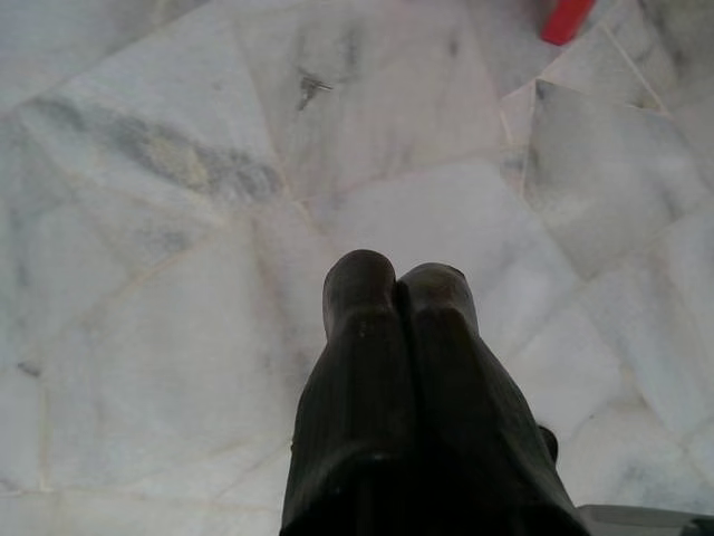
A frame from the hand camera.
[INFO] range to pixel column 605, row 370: 67 cm
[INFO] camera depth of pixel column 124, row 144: 67 cm
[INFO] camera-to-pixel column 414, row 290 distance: 8 cm
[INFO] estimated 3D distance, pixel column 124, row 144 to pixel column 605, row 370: 79 cm
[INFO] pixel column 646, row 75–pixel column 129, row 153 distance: 86 cm
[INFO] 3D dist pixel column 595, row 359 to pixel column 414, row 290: 70 cm
